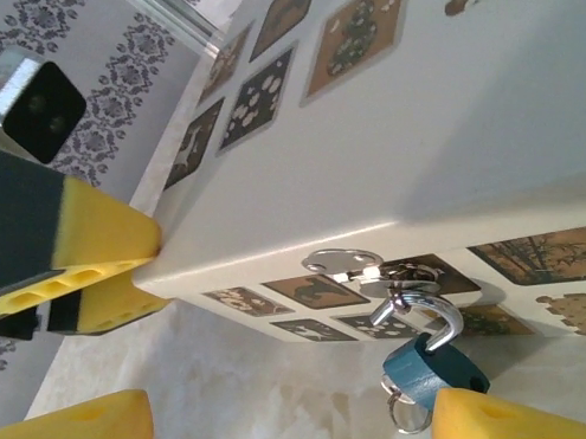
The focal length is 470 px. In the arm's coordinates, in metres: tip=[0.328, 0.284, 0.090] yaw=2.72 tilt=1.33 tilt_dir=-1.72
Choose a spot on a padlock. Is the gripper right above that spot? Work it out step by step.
Padlock: pixel (430, 370)
Spot straight below the gripper: (293, 412)
Error right in the picture ≈ 0.003 m
Error up in the picture ≈ 0.024 m
Picture right, in the arm's axes = (cos(yaw), sin(yaw)) = (cos(2.72), sin(2.72)) = (-0.912, 0.409)
Picture up, in the arm's axes = (-sin(yaw), cos(yaw)) = (-0.409, -0.912)
Move = error right * picture right + error up * picture up = 0.003 * (-0.912, 0.409) + 0.024 * (-0.409, -0.912) = (-0.013, -0.021) m
Goal = tip + move = (0.328, 0.284) + (-0.013, -0.021) = (0.315, 0.263) m
Distance to move = sqrt((-0.013)^2 + (-0.021)^2) = 0.025 m
Lined up (within 0.02 m)? 0.025 >= 0.02, so no
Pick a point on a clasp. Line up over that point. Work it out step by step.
Clasp: pixel (367, 268)
Spot straight below the gripper: (293, 412)
Error right in the picture ≈ 0.016 m
Error up in the picture ≈ 0.033 m
Picture right, in the arm's axes = (cos(yaw), sin(yaw)) = (cos(2.72), sin(2.72)) = (-0.912, 0.409)
Picture up, in the arm's axes = (-sin(yaw), cos(yaw)) = (-0.409, -0.912)
Move = error right * picture right + error up * picture up = 0.016 * (-0.912, 0.409) + 0.033 * (-0.409, -0.912) = (-0.028, -0.024) m
Goal = tip + move = (0.328, 0.284) + (-0.028, -0.024) = (0.300, 0.260) m
Distance to move = sqrt((-0.028)^2 + (-0.024)^2) = 0.037 m
Lined up to begin with (within 0.02 m)? 0.037 >= 0.02, so no
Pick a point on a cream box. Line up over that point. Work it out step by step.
Cream box: pixel (480, 126)
Spot straight below the gripper: (293, 412)
Error right in the picture ≈ 0.056 m
Error up in the picture ≈ 0.031 m
Picture right, in the arm's axes = (cos(yaw), sin(yaw)) = (cos(2.72), sin(2.72)) = (-0.912, 0.409)
Picture up, in the arm's axes = (-sin(yaw), cos(yaw)) = (-0.409, -0.912)
Move = error right * picture right + error up * picture up = 0.056 * (-0.912, 0.409) + 0.031 * (-0.409, -0.912) = (-0.064, -0.005) m
Goal = tip + move = (0.328, 0.284) + (-0.064, -0.005) = (0.264, 0.279) m
Distance to move = sqrt((-0.064)^2 + (-0.005)^2) = 0.064 m
Lined up to begin with (within 0.02 m)? 0.064 >= 0.02, so no
